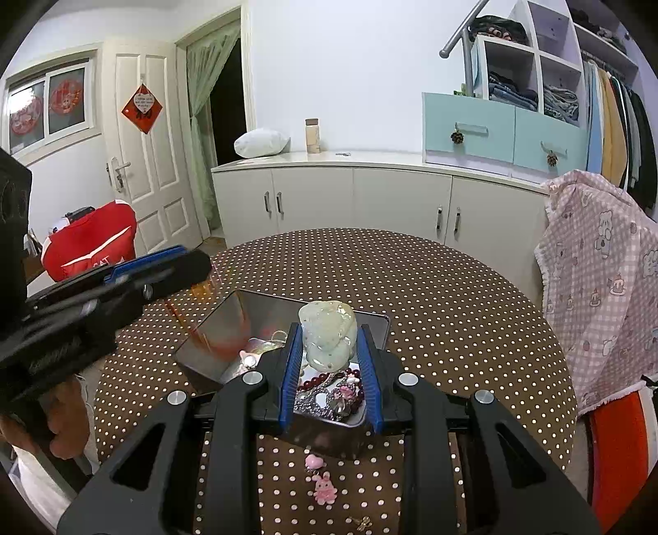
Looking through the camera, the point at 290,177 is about 103.3cm away.
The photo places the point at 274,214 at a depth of 115.6cm.
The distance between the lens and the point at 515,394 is 16.4cm.
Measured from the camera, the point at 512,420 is 5.1cm away.
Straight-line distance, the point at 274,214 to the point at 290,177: 20.3cm.
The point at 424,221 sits 90.4cm from the camera.
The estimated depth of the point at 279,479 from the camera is 13.3cm.
